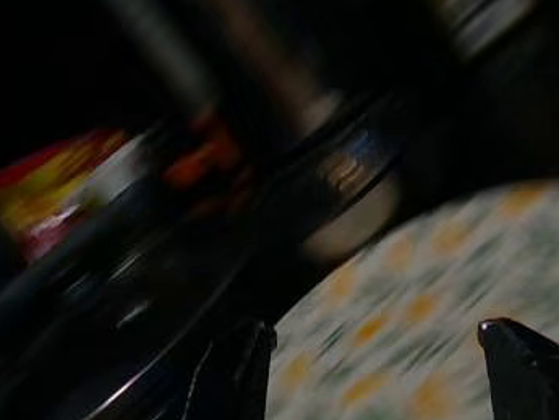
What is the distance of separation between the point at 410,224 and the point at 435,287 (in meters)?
0.070

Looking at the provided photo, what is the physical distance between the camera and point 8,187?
2.204 ft

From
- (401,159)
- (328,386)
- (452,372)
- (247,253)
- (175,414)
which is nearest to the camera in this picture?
(175,414)

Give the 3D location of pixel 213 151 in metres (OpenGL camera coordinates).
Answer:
(-0.056, 0.049, -0.570)

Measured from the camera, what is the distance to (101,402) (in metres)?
0.369

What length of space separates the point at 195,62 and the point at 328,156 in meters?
0.101

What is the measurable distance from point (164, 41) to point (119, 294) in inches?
7.12

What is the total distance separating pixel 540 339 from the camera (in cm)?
9.3

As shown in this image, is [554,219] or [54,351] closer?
[554,219]

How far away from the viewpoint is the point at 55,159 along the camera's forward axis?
2.228 feet

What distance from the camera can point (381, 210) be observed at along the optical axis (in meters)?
0.332

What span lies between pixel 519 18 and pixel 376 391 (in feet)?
1.128

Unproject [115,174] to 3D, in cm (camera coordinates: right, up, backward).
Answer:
(-15.1, 3.2, -62.5)

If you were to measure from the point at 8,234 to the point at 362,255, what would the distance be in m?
0.455

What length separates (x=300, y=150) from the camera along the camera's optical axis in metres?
0.419

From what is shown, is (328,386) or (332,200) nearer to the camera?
(328,386)

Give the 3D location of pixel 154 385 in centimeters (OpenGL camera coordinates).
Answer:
(-7.0, -9.8, -36.5)

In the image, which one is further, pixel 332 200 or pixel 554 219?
pixel 332 200

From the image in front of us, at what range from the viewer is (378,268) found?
309mm

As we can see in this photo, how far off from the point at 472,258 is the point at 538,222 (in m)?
0.031

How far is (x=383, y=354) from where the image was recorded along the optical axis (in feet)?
0.842

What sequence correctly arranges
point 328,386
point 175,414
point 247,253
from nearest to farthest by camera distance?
point 175,414 → point 328,386 → point 247,253

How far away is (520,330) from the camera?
98 millimetres
